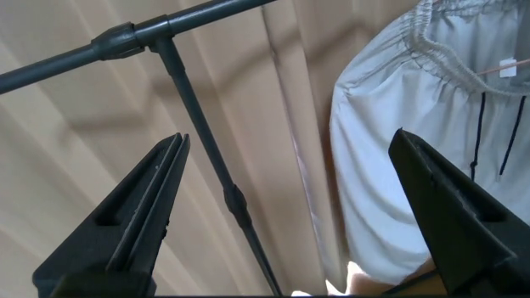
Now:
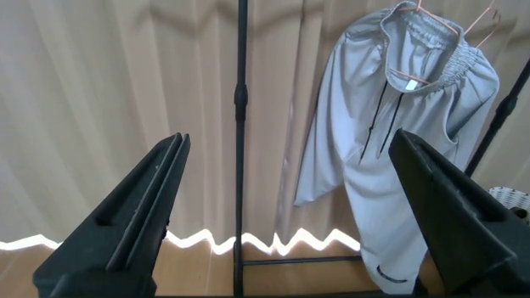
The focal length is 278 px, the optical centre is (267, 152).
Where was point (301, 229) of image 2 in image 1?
[354, 269]
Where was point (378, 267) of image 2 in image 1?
hidden
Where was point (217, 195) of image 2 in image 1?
[248, 273]
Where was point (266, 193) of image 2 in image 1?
[302, 252]
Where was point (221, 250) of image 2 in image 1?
out of view
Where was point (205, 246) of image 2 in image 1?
out of view
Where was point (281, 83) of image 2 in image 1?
[276, 138]
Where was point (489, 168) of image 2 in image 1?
out of view
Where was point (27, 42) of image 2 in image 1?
out of view
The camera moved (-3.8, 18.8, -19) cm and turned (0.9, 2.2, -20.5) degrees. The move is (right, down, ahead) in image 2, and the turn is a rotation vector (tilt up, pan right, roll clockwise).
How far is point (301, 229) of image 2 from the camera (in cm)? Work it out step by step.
In image 1: (354, 269)
Lens distortion: small
Corrected for the turn = (354, 269) rotated by (-0.9, -2.2, 20.5) degrees = (296, 294)
Shift in y = 294 - 229 = 65 px
Pixels from centre = 294 - 152 = 142 px
Depth = (focal length · move down - pixels from centre · move ahead) / shift = (278 · 18.8 - 142 · (-19)) / 65 = (5226.4 - (-2698)) / 65 = 7924.4 / 65 = 121.9 cm
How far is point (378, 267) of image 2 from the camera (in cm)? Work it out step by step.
In image 1: hidden, so can't triangulate
Depth ≈ 97.9 cm
